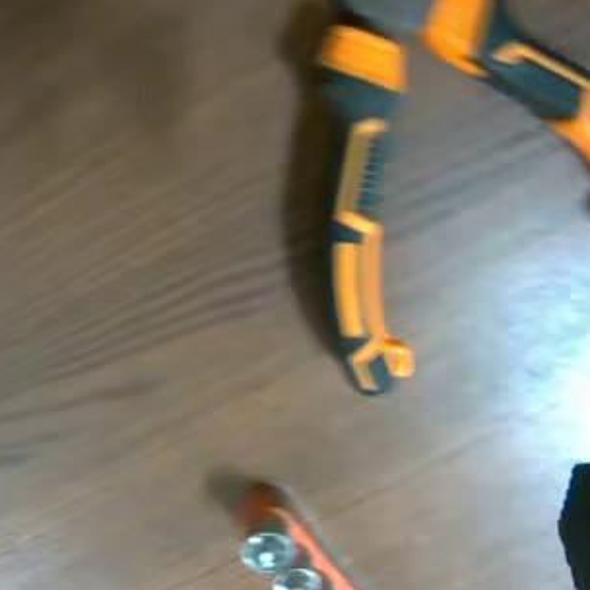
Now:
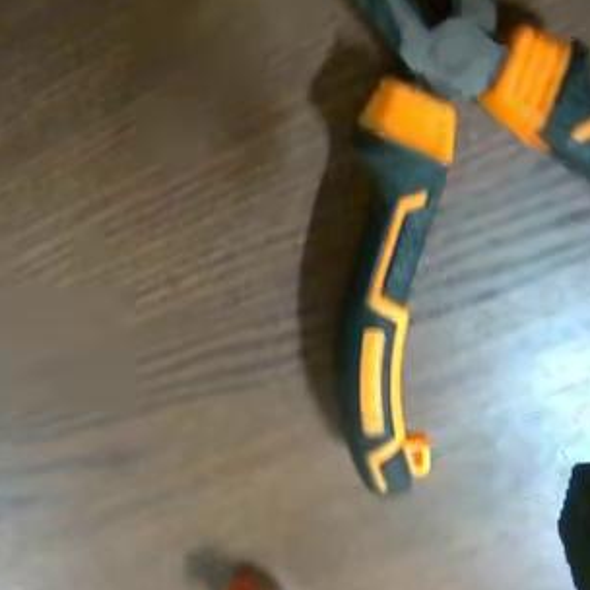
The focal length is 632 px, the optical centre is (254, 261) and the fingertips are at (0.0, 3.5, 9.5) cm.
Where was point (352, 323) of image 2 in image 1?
[326, 241]
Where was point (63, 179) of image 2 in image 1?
[70, 139]
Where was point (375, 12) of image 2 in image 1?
out of view
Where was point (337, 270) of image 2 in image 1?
[314, 198]
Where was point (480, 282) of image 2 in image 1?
[440, 203]
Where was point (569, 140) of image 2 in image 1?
[496, 63]
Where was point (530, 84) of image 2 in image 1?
[460, 19]
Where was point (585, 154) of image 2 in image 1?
[511, 74]
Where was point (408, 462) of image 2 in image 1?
[388, 365]
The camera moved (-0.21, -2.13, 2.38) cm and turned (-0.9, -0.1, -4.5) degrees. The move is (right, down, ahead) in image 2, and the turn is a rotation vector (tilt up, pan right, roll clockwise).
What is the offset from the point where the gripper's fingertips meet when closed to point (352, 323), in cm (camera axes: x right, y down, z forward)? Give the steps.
In image 1: (326, 241)
Lens distortion: small
With the camera's turn undone = (326, 241) rotated by (0.9, 0.1, 4.5) degrees = (329, 237)
Shift in y = 237 − 323 = -86 px
Pixels from centre = 237 − 261 = -24 px
Depth = (focal length × move down − pixels from centre × move ahead) ÷ shift = (632 × (-2.13) − (-24) × 2.38) ÷ (-86) = (-1346.16 − (-57.12)) ÷ (-86) = -1289.04 ÷ (-86) = 15.0 cm
Right of the camera = (x − centre x) × depth ÷ focal length = (352 − 254) × 15.0 ÷ 632 = 2.3 cm
Down from the camera = (y − centre y) × depth ÷ focal length = (323 − 261) × 15.0 ÷ 632 = 1.5 cm
From the fingertips = (right, down, depth) − fingertips = (2.3, 1.5, 15.0) − (0.0, 3.5, 9.5) = (2.3, -2.0, 5.5) cm
Between the fingers? no
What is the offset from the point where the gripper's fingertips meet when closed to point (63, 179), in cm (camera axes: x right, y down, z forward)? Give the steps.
In image 1: (70, 139)
Lens distortion: small
With the camera's turn undone = (70, 139) rotated by (0.9, 0.1, 4.5) degrees = (81, 115)
Shift in y = 115 − 179 = -64 px
Pixels from centre = 115 − 261 = -146 px
Depth = (focal length × move down − pixels from centre × move ahead) ÷ shift = (632 × (-2.13) − (-146) × 2.38) ÷ (-64) = (-1346.16 − (-347.48)) ÷ (-64) = -998.68 ÷ (-64) = 15.6 cm
Right of the camera = (x − centre x) × depth ÷ focal length = (63 − 254) × 15.6 ÷ 632 = -4.7 cm
Down from the camera = (y − centre y) × depth ÷ focal length = (179 − 261) × 15.6 ÷ 632 = -2.0 cm
From the fingertips = (right, down, depth) − fingertips = (-4.7, -2.0, 15.6) − (0.0, 3.5, 9.5) = (-4.7, -5.5, 6.1) cm
Between the fingers? no
